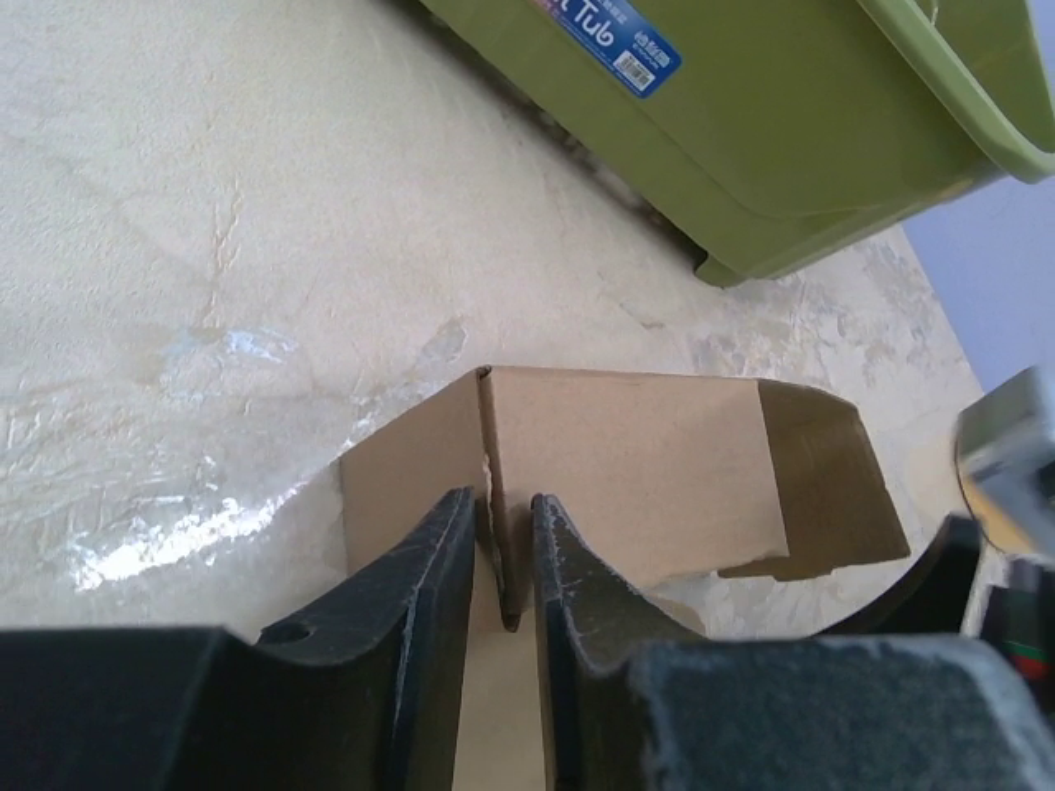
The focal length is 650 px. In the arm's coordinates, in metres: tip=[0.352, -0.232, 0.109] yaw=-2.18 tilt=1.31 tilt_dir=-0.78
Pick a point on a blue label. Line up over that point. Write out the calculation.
Blue label: at (610, 28)
Where the gripper would land: (502, 506)
Offset right in the picture: about 0.057 m
Offset up in the picture: about 0.221 m
Picture right, in the arm's axes = (cos(yaw), sin(yaw)) = (cos(-2.18), sin(-2.18)) = (-0.572, -0.820)
Picture up, in the arm's axes = (-sin(yaw), cos(yaw)) = (0.820, -0.572)
Move = offset right * picture right + offset up * picture up = 0.057 * (-0.572, -0.820) + 0.221 * (0.820, -0.572) = (0.149, -0.173) m
New position = tip + move = (0.352, -0.232) + (0.149, -0.173) = (0.501, -0.405) m
Length of the move = sqrt(0.149^2 + (-0.173)^2) = 0.228 m
Lined up before the move (within 0.02 m)? 0.228 >= 0.02, so no
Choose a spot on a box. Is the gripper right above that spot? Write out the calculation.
Box: at (683, 477)
Where the gripper would land: (502, 506)
Offset right in the picture: about 0.058 m
Offset up in the picture: about 0.016 m
Picture right, in the arm's axes = (cos(yaw), sin(yaw)) = (cos(-2.18), sin(-2.18)) = (-0.572, -0.820)
Picture up, in the arm's axes = (-sin(yaw), cos(yaw)) = (0.820, -0.572)
Move = offset right * picture right + offset up * picture up = 0.058 * (-0.572, -0.820) + 0.016 * (0.820, -0.572) = (-0.020, -0.057) m
New position = tip + move = (0.352, -0.232) + (-0.020, -0.057) = (0.332, -0.289) m
Length of the move = sqrt((-0.020)^2 + (-0.057)^2) = 0.060 m
Lined up (within 0.02 m)? 0.060 >= 0.02, so no
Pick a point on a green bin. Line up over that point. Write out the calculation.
Green bin: at (811, 122)
Where the gripper would land: (502, 506)
Offset right in the picture: about 0.141 m
Offset up in the picture: about 0.186 m
Picture right, in the arm's axes = (cos(yaw), sin(yaw)) = (cos(-2.18), sin(-2.18)) = (-0.572, -0.820)
Picture up, in the arm's axes = (-sin(yaw), cos(yaw)) = (0.820, -0.572)
Move = offset right * picture right + offset up * picture up = 0.141 * (-0.572, -0.820) + 0.186 * (0.820, -0.572) = (0.072, -0.222) m
New position = tip + move = (0.352, -0.232) + (0.072, -0.222) = (0.424, -0.454) m
Length of the move = sqrt(0.072^2 + (-0.222)^2) = 0.233 m
Lined up before the move (within 0.02 m)? 0.233 >= 0.02, so no
